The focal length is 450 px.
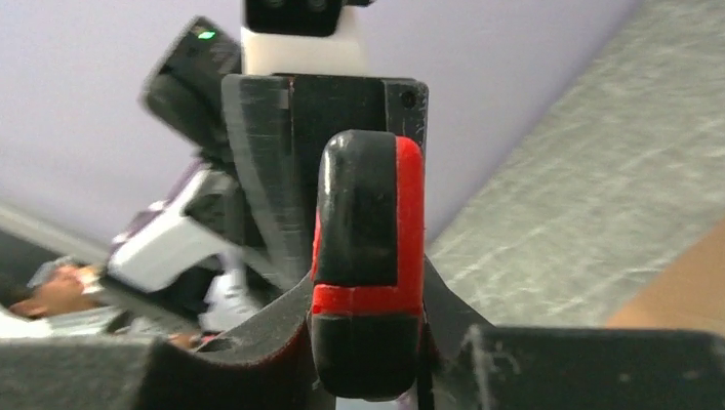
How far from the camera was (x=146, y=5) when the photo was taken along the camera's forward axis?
2.086ft

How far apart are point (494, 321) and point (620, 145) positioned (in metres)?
0.29

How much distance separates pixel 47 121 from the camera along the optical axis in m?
0.70

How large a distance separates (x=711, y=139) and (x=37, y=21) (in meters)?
0.86

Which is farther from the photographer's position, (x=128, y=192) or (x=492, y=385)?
(x=128, y=192)

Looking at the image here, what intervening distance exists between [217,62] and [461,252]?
559 millimetres

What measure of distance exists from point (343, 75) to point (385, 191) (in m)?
0.15

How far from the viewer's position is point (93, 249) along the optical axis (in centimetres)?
78.3

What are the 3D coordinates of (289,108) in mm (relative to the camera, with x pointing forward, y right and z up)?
(189, -30, 41)

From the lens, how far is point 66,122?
0.70 metres

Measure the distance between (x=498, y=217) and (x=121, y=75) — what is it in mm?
608

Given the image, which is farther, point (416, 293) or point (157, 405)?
point (416, 293)

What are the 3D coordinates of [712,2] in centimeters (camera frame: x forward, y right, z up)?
(54.9, 46.4, 26.9)

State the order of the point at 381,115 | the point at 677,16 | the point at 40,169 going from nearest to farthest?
the point at 381,115 → the point at 677,16 → the point at 40,169

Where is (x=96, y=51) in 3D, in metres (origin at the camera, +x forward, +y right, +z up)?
(0.660, -0.376, 0.218)

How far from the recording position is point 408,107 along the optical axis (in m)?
0.20

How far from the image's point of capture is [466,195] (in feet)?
2.66

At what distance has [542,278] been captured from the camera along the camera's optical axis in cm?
55.7

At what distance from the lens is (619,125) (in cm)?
58.0

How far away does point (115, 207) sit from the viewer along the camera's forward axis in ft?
2.52

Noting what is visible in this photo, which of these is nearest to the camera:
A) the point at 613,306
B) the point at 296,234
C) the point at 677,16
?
the point at 296,234

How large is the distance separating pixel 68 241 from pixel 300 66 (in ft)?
2.42

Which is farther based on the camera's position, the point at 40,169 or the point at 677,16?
the point at 40,169
